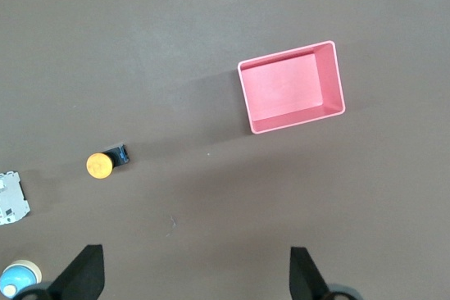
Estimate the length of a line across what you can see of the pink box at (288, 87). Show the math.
True size ≈ 15.0 cm
Endpoints: (245, 98), (338, 76)
Size in the image = √((338 - 245)² + (98 - 76)²) = 96 px
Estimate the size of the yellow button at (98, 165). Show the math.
True size ≈ 3.9 cm
Endpoints: (86, 165), (112, 165)
Size in the image = 112 - 86 = 26 px
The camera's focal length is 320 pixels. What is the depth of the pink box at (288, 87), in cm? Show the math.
Distance from the camera = focal length · true size / size in the image = 320 · 15.0 / 96 = 50.0 cm
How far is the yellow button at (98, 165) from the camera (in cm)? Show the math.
Distance from the camera = focal length · true size / size in the image = 320 · 3.9 / 26 = 48.0 cm
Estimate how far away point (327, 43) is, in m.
0.457
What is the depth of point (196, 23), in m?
0.513
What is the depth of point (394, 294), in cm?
61.2
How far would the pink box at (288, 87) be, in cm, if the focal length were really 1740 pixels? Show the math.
Distance from the camera = focal length · true size / size in the image = 1740 · 15.0 / 96 = 271.9 cm
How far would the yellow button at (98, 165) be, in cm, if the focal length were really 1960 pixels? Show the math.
Distance from the camera = focal length · true size / size in the image = 1960 · 3.9 / 26 = 294.0 cm
